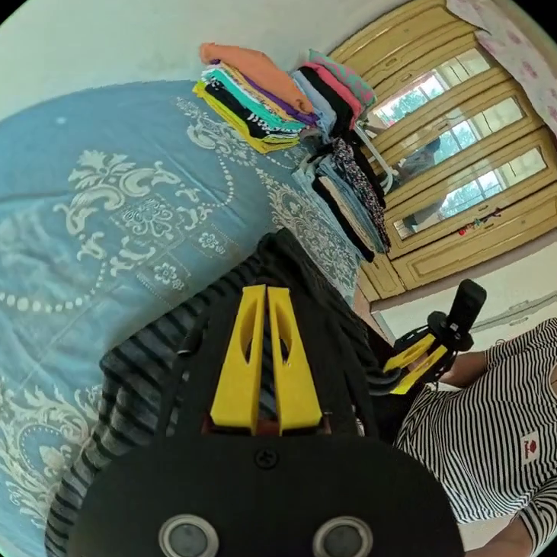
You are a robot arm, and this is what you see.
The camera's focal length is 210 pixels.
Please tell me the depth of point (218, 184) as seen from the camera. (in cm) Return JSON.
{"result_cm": 56.3}
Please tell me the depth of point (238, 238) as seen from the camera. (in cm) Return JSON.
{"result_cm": 53.8}
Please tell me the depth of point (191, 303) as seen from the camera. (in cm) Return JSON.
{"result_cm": 34.2}
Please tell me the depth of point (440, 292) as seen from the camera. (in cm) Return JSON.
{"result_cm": 186.7}
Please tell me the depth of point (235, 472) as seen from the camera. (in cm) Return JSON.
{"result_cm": 3.9}
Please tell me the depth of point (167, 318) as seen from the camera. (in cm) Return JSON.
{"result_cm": 30.4}
